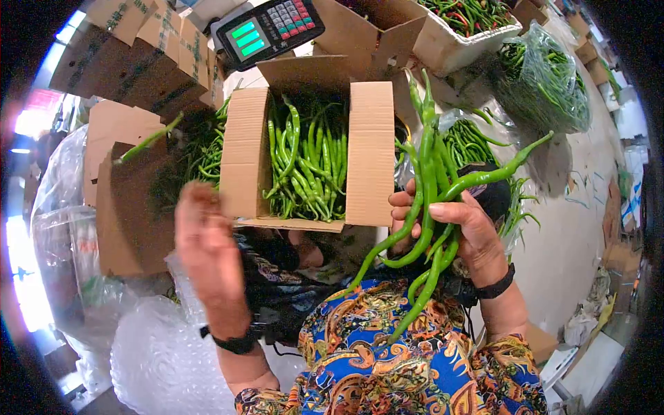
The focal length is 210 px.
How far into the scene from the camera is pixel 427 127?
0.627 ft

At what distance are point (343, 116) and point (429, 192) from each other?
28.6 centimetres

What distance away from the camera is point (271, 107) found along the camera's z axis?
1.329 ft

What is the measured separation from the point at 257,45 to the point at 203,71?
11.69 inches

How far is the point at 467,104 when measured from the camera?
2.052 feet

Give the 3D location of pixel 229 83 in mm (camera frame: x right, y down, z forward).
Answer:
(-438, -541, 700)

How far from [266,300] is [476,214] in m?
0.34

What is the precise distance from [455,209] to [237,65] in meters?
0.54

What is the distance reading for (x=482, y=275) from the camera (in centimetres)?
23.4

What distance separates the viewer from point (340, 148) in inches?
17.17

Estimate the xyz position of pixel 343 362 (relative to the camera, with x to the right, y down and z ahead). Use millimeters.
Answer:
(15, 209, 240)

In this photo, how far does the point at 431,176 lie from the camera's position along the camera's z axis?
0.21 metres

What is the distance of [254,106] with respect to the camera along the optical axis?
0.39 m

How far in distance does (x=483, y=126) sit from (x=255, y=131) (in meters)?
0.76

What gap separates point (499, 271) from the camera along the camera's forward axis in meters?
0.22

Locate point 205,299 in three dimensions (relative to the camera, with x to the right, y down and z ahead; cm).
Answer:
(-14.7, 10.2, 19.8)

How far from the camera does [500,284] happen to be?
0.23m
